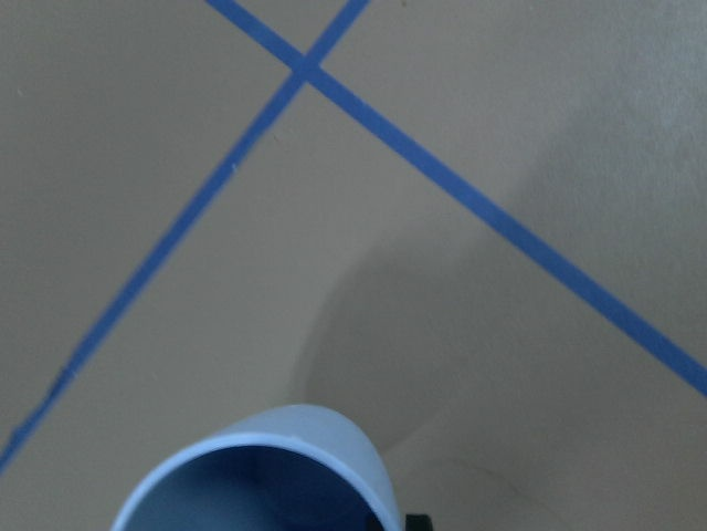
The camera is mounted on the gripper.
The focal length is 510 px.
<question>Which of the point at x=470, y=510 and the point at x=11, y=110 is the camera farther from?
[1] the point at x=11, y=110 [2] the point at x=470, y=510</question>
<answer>[1] the point at x=11, y=110</answer>
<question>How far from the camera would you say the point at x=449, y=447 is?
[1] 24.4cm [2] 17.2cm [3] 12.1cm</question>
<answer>[1] 24.4cm</answer>
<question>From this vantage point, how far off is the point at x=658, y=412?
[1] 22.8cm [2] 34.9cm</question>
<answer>[1] 22.8cm</answer>
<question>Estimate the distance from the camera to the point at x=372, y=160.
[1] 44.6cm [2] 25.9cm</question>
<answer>[2] 25.9cm</answer>
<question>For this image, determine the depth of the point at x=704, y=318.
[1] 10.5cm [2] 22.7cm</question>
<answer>[2] 22.7cm</answer>
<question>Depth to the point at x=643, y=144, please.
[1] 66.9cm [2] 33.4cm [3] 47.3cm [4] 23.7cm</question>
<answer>[4] 23.7cm</answer>
